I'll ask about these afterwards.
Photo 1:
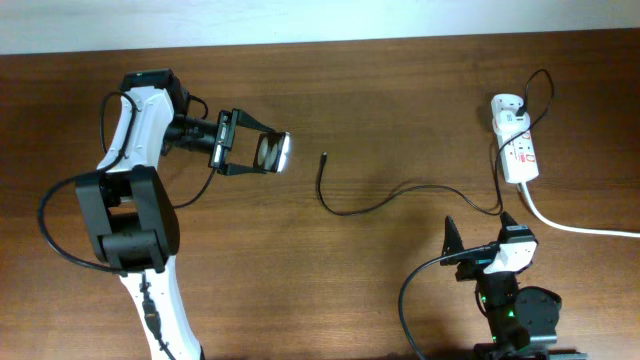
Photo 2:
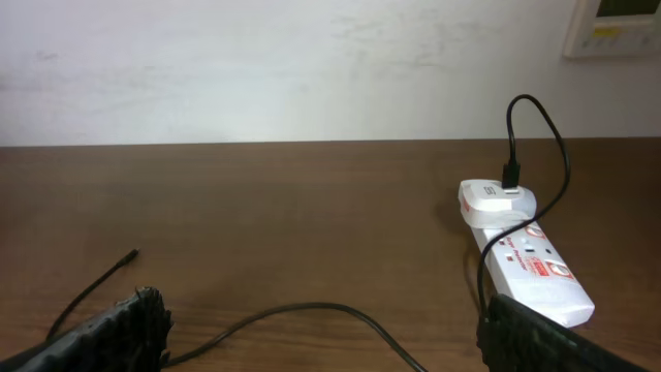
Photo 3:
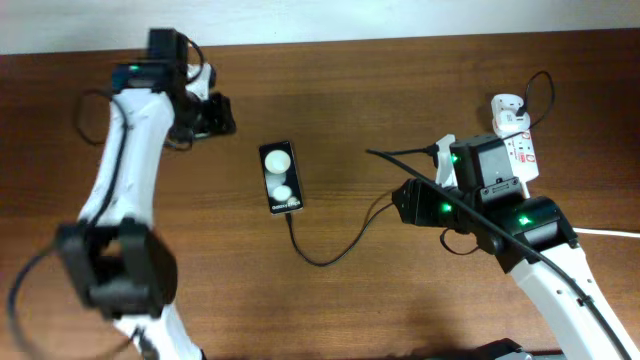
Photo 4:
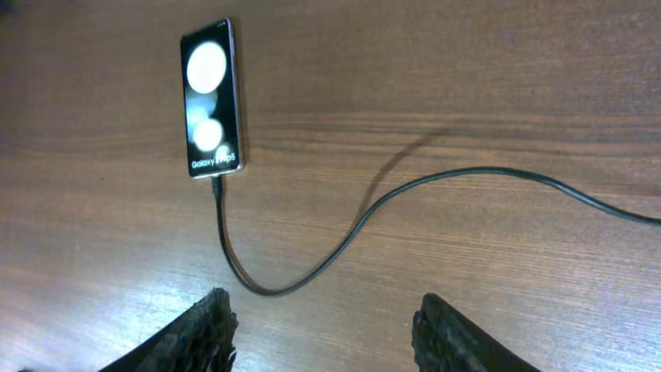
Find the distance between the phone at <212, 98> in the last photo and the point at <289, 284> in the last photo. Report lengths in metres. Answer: 0.213 metres
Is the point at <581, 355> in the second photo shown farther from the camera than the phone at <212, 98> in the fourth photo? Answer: no
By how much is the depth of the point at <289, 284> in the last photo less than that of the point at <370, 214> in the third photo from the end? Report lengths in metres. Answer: 0.109 metres
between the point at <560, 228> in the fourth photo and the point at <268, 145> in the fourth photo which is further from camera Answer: the point at <268, 145> in the fourth photo
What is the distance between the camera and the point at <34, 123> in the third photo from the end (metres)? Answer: 0.657 metres
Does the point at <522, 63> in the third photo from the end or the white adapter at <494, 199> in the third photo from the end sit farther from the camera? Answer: the point at <522, 63> in the third photo from the end
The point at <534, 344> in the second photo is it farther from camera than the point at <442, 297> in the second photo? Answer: no
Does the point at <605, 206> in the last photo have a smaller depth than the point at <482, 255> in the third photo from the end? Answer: yes
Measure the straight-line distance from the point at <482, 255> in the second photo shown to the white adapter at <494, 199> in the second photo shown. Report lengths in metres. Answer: 0.058 metres
